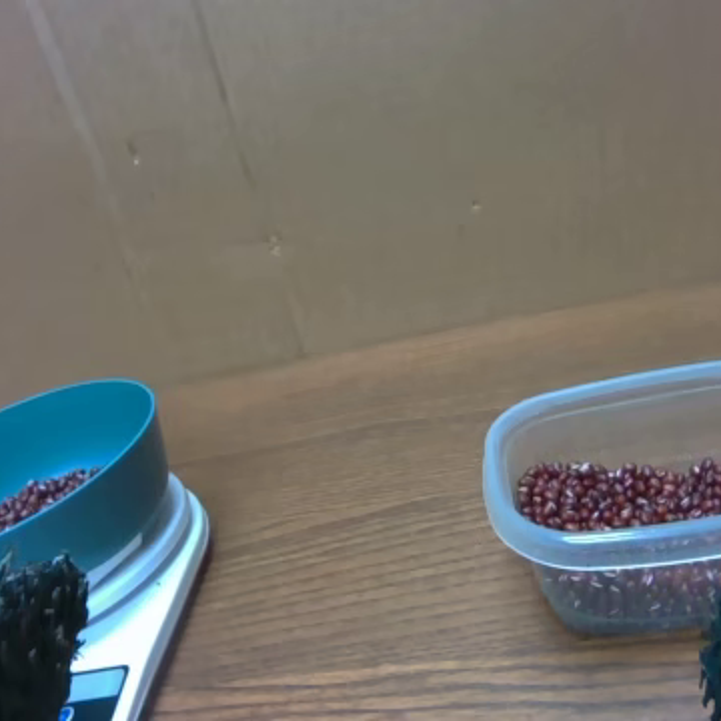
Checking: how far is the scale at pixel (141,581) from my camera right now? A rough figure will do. The photo places the scale at a depth of 35 centimeters.
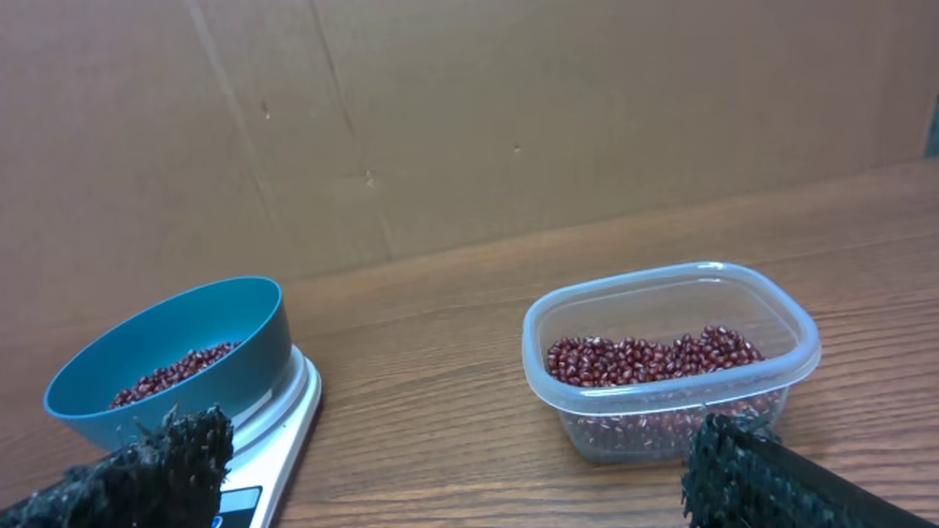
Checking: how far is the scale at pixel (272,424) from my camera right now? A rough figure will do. The photo places the scale at a depth of 35 centimeters.
